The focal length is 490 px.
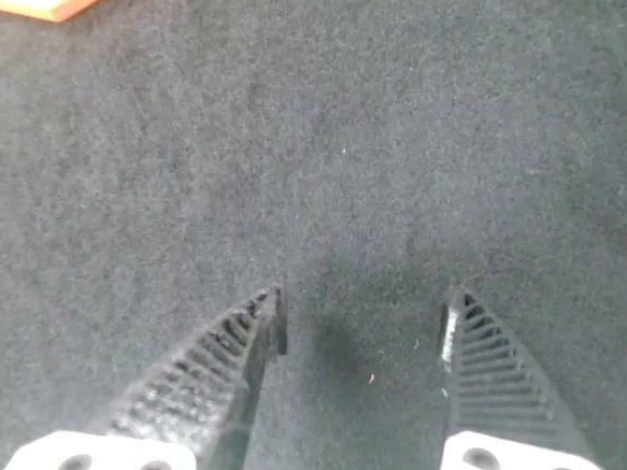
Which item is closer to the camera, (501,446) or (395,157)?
(501,446)

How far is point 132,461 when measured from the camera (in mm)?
73

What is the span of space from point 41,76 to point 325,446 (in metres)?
0.13

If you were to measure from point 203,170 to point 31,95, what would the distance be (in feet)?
0.18

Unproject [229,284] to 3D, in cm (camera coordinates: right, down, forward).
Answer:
(-2.3, 1.4, 13.5)

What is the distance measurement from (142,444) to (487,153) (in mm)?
107

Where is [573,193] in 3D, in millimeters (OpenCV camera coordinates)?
(69, -11, 130)

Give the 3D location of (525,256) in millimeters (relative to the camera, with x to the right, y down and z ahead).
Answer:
(56, 6, 130)

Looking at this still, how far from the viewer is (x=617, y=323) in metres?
0.13

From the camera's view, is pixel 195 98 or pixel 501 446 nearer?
pixel 501 446

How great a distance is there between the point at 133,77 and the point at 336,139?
60 millimetres

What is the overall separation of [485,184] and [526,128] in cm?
1.9

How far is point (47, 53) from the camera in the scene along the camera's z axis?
14.1 centimetres

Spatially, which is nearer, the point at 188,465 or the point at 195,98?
the point at 188,465

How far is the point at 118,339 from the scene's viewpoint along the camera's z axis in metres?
0.14

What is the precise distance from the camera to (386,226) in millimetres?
134

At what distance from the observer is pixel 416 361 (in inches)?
5.22

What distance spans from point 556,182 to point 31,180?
146 millimetres

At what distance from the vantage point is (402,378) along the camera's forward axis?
13.3 cm

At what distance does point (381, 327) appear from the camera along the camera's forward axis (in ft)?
0.44

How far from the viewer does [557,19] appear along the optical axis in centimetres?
13.1
